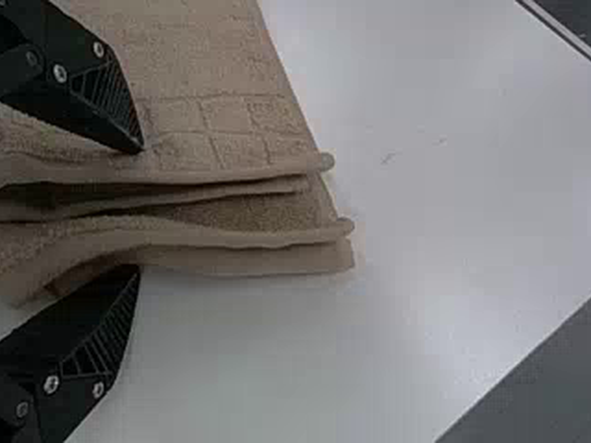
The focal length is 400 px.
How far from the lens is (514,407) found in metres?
1.11

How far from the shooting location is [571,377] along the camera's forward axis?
1.20 m

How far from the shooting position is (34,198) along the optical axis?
17.9 centimetres

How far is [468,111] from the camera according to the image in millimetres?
320

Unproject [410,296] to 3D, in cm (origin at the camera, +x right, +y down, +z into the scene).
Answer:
(6.2, 4.0, 21.6)

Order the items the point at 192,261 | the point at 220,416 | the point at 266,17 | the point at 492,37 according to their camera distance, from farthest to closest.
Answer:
the point at 492,37, the point at 266,17, the point at 192,261, the point at 220,416

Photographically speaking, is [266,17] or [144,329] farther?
[266,17]

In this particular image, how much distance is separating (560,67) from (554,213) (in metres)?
0.21

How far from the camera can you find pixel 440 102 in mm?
316

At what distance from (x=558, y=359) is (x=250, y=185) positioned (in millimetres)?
1376

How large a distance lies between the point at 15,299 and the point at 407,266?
18.8 cm

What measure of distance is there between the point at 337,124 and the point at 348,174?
0.140ft

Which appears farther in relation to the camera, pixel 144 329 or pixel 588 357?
pixel 588 357

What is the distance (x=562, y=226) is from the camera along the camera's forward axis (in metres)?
0.28

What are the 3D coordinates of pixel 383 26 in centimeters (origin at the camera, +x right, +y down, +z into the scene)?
(7.8, -17.4, 35.6)

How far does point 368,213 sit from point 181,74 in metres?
0.14

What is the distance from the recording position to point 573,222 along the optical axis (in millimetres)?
282

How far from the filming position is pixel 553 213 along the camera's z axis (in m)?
0.28

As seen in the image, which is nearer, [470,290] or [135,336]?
[135,336]

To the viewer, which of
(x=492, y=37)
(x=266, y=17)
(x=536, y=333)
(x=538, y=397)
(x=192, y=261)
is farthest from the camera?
(x=538, y=397)

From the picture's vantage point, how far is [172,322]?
17.7 centimetres

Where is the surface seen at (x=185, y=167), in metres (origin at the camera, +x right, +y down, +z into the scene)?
(-0.056, -0.028, 0.205)

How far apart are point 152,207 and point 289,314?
0.281 feet
